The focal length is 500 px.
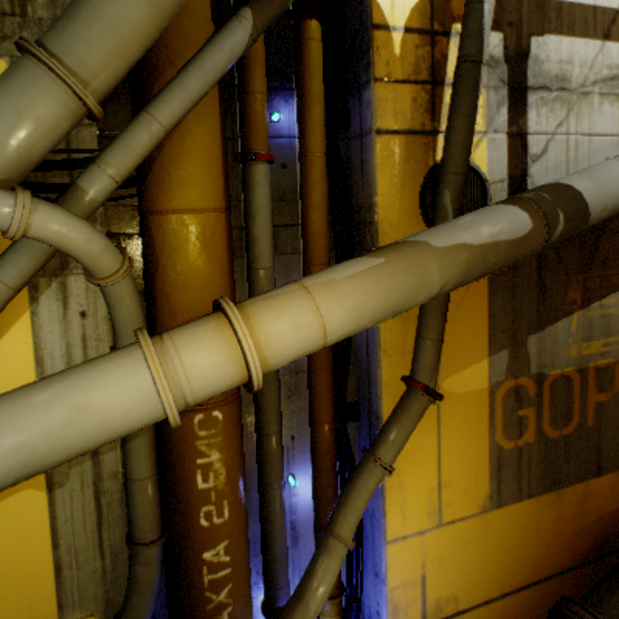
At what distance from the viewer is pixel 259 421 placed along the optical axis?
15.0ft

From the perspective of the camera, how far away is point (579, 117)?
5517 millimetres

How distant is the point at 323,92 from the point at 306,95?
0.19m

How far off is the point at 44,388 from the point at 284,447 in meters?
2.87

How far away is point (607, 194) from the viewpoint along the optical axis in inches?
161

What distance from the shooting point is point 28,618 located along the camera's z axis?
3.93m

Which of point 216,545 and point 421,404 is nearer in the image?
point 216,545

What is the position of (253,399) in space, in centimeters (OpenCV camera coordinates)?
(-53, 80, 463)

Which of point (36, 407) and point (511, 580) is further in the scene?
point (511, 580)

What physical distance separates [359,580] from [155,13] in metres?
5.76

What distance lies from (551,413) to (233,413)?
384 centimetres

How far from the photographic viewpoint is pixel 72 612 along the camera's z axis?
13.3 ft

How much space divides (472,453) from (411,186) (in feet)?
9.55

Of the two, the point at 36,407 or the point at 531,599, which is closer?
the point at 36,407

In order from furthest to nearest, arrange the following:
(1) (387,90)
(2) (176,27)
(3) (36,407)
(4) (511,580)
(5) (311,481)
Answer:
1. (4) (511,580)
2. (5) (311,481)
3. (1) (387,90)
4. (2) (176,27)
5. (3) (36,407)

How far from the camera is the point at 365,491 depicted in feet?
15.0

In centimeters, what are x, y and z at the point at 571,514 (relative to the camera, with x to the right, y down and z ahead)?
(307, 238, 637)

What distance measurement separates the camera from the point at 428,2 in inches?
178

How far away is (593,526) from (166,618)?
5.07 meters

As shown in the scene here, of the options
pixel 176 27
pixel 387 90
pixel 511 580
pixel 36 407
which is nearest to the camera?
pixel 36 407

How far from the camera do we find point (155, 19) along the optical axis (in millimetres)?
2753

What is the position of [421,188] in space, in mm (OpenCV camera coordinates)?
(1065, -1193, 4790)

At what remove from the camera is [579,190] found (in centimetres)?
404
